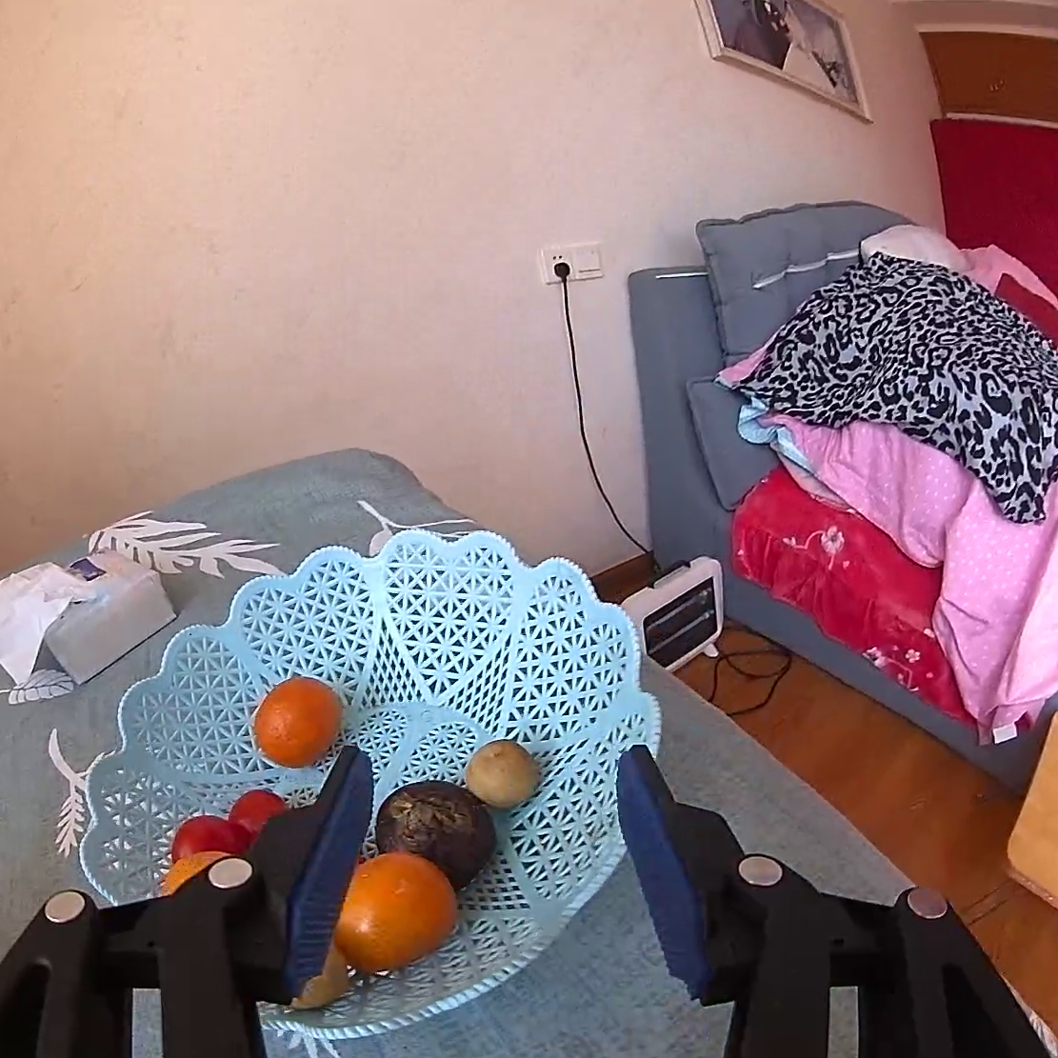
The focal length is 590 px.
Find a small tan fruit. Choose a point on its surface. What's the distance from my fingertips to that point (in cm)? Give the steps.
Where the fingertips would meet: pixel (494, 776), depth ≈ 12.9 cm
Small tan fruit: pixel (502, 773), depth ≈ 19.7 cm
Ahead = object depth - fingertip depth = 19.7 - 12.9 = 6.8 cm
Right of the fingertips ≈ 0.3 cm
Down from the fingertips ≈ 1.8 cm
Straight-line distance = √(ahead² + right² + down²) = √(6.8² + 0.3² + 1.8²) = 7.0 cm
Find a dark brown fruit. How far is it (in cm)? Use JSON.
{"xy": [435, 833], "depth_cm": 18.3}
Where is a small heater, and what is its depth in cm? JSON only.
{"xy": [683, 614], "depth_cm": 128.5}
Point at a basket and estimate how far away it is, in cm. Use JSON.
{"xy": [402, 619], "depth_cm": 27.3}
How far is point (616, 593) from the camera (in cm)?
162.9
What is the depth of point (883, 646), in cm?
100.4
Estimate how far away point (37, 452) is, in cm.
83.9
